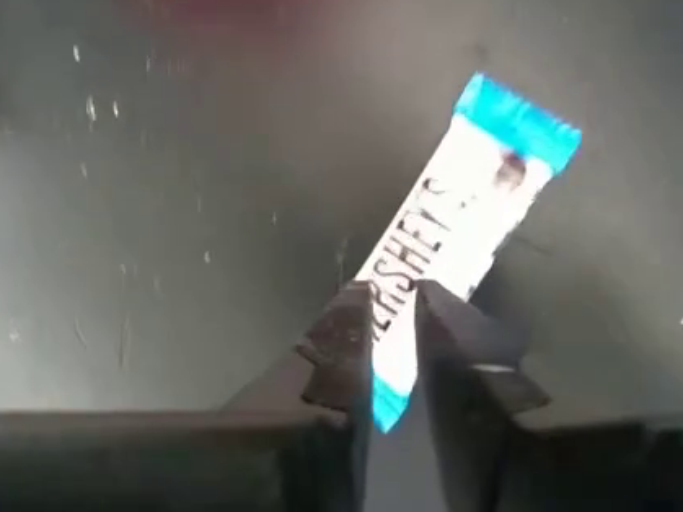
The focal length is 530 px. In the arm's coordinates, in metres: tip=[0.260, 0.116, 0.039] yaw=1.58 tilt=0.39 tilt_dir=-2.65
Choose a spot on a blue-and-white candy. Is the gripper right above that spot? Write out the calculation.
Blue-and-white candy: pixel (453, 243)
Where the gripper would land: (413, 276)
Error right in the image ≈ 0.011 m
Error up in the image ≈ 0.013 m
Image right, in the arm's axes = (cos(yaw), sin(yaw)) = (cos(1.58), sin(1.58)) = (-0.009, 1.000)
Image up, in the arm's axes = (-sin(yaw), cos(yaw)) = (-1.000, -0.009)
Move = error right × image right + error up × image up = 0.011 × (-0.009, 1.000) + 0.013 × (-1.000, -0.009) = (-0.013, 0.011) m
New position = tip + move = (0.260, 0.116) + (-0.013, 0.011) = (0.247, 0.127) m
Distance to move = √((-0.013)² + 0.011²) = 0.017 m
Lined up (within 0.02 m)? 0.017 < 0.02, so yes
